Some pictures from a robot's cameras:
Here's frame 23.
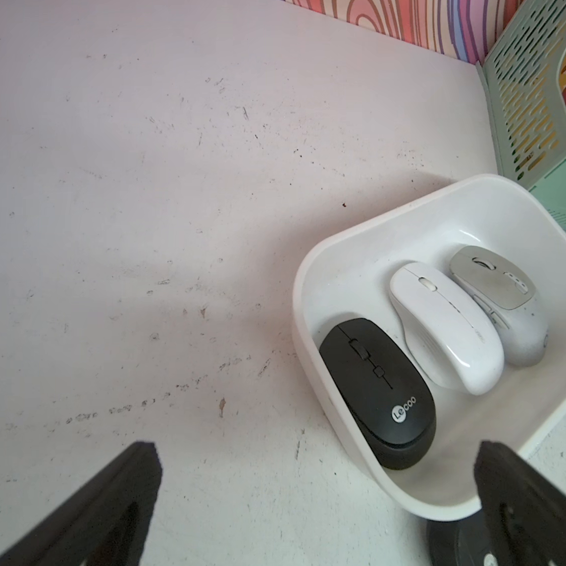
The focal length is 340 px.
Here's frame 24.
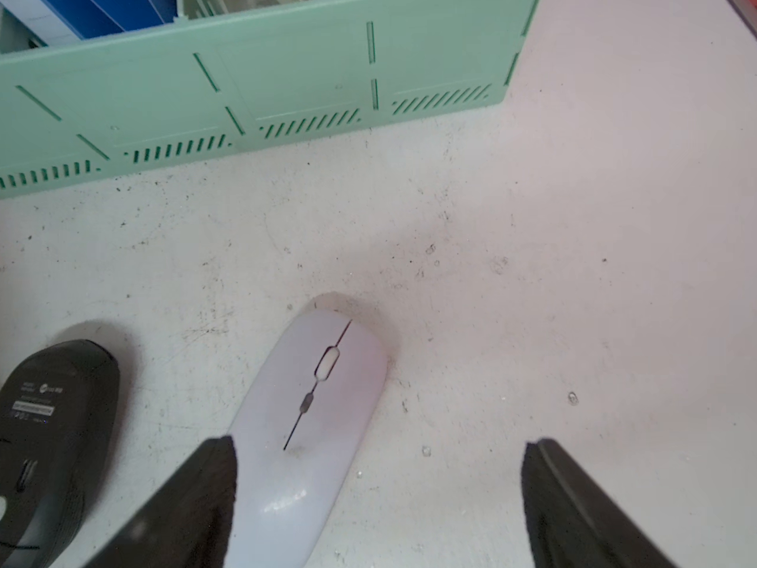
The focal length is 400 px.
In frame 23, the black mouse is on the right.
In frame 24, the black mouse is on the left.
